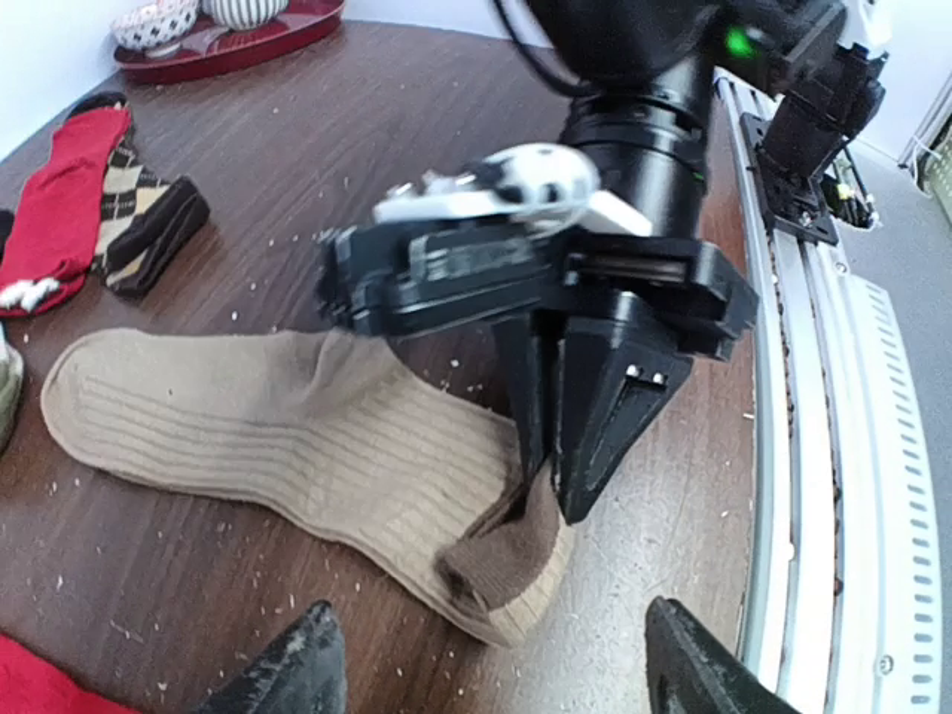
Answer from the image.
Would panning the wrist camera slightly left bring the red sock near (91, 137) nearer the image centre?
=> yes
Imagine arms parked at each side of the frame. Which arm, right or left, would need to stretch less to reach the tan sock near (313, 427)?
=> left
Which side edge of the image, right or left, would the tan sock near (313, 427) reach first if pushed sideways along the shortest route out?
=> left
